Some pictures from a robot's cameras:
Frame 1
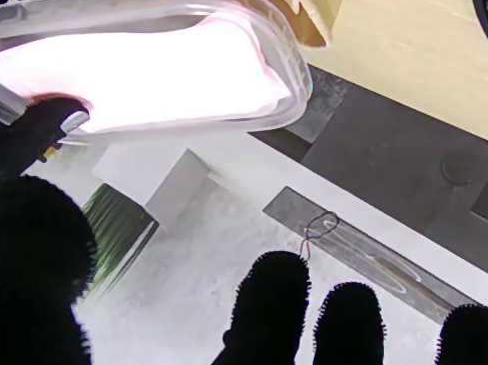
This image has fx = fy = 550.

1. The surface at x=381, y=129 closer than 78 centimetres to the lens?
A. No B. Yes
B.
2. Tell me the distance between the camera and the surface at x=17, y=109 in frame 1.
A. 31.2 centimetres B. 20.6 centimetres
A.
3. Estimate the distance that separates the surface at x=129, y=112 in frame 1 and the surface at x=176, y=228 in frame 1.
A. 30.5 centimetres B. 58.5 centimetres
A.
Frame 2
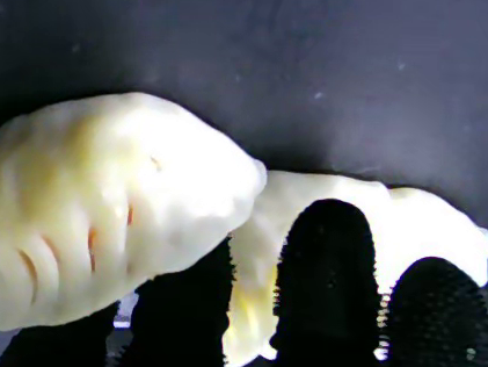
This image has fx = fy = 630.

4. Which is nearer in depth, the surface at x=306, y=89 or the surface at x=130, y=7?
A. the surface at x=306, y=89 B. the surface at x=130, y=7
B.
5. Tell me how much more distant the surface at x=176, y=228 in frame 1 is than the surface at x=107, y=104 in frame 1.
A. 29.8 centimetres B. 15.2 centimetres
A.
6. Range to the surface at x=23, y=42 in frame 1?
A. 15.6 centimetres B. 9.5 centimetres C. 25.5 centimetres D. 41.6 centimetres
C.
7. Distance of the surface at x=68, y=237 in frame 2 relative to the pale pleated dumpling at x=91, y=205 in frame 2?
0.7 centimetres
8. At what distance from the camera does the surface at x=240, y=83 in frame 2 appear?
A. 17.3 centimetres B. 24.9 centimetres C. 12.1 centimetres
C.
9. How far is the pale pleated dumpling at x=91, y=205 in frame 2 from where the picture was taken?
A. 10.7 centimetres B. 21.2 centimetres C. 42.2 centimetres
A.
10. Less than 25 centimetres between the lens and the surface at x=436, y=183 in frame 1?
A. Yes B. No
B.
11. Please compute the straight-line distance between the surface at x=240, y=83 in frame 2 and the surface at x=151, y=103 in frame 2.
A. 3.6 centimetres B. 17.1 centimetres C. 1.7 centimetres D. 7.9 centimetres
C.
